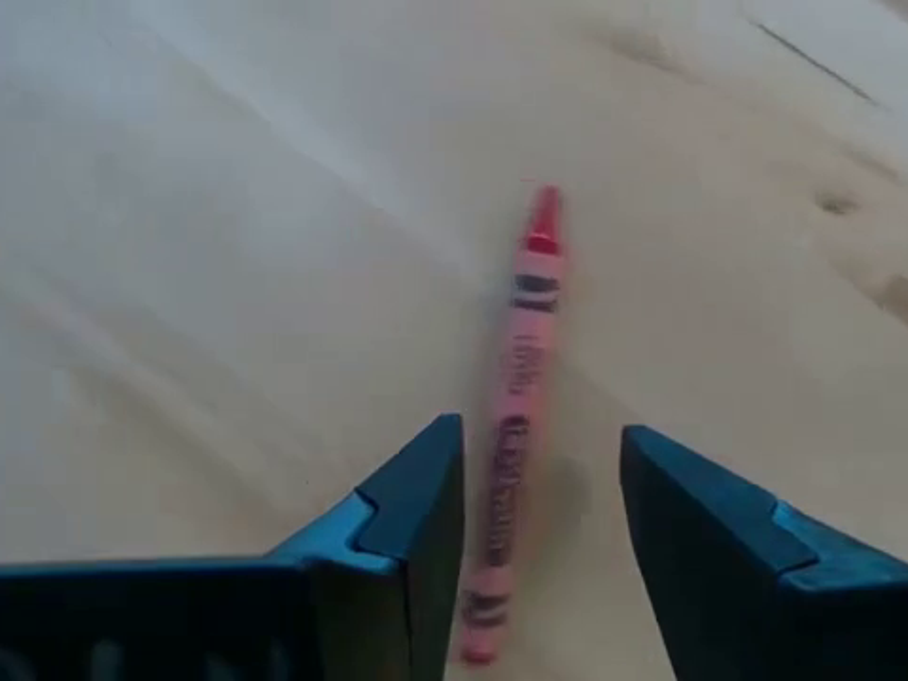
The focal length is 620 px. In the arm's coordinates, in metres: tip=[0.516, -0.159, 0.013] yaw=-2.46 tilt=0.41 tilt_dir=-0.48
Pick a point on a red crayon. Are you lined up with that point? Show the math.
Red crayon: at (513, 405)
Going straight down, the gripper lands at: (565, 435)
Error right in the picture: about -0.009 m
Error up in the picture: about 0.006 m
Picture right, in the arm's axes = (cos(yaw), sin(yaw)) = (cos(-2.46), sin(-2.46)) = (-0.777, -0.630)
Picture up, in the arm's axes = (-sin(yaw), cos(yaw)) = (0.630, -0.777)
Move = error right * picture right + error up * picture up = -0.009 * (-0.777, -0.630) + 0.006 * (0.630, -0.777) = (0.011, 0.001) m
New position = tip + move = (0.516, -0.159) + (0.011, 0.001) = (0.527, -0.158) m
Distance to move = sqrt(0.011^2 + 0.001^2) = 0.011 m
Lined up (within 0.02 m)? 0.011 < 0.02, so yes
